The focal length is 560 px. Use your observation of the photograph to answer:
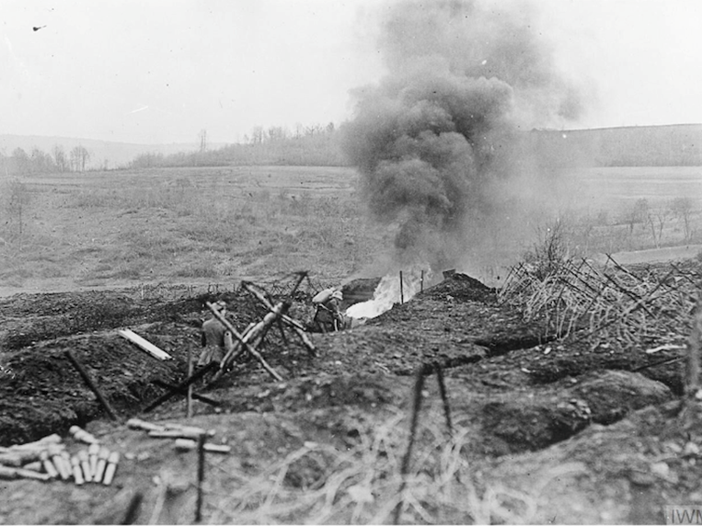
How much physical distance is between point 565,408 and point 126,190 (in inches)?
988

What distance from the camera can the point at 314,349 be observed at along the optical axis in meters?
7.37

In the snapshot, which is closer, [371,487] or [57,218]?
[371,487]

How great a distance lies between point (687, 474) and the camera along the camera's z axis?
4612mm

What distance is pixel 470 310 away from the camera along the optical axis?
10775 millimetres

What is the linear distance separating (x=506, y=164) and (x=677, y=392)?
500 inches

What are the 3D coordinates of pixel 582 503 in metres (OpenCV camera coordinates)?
(1.79, 1.86, 4.37)

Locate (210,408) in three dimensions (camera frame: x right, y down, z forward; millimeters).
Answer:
(-1499, 1552, 5980)

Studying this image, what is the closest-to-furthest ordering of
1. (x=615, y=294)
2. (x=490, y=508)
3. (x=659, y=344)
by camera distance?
(x=490, y=508)
(x=659, y=344)
(x=615, y=294)

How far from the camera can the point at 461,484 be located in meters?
4.63

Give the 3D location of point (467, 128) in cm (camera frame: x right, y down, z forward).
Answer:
(363, -419, 1754)

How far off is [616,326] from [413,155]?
32.1 feet

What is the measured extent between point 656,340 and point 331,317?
5.26 metres

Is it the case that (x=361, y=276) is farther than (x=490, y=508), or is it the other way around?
(x=361, y=276)

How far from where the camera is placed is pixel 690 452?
4840mm

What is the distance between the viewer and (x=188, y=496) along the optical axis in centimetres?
440

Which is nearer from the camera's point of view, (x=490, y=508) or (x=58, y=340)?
(x=490, y=508)

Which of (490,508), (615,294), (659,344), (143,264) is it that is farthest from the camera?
(143,264)

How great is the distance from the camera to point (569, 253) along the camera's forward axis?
1828cm

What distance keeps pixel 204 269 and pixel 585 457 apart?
16.2 meters

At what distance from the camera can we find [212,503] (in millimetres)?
4348

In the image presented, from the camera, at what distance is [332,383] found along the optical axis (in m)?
5.95

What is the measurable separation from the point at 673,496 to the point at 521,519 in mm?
1233
